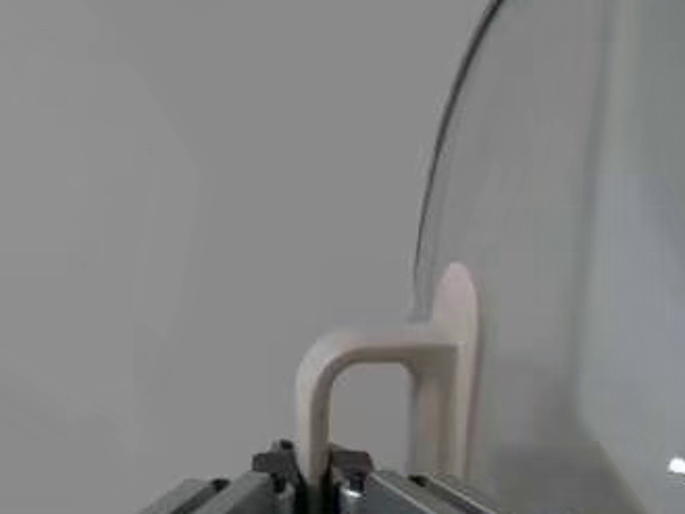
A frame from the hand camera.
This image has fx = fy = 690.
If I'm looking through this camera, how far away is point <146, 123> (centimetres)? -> 60.0 centimeters
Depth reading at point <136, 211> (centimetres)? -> 62.0 centimeters
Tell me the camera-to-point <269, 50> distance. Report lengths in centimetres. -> 59.0 centimeters
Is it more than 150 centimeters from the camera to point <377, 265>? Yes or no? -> No
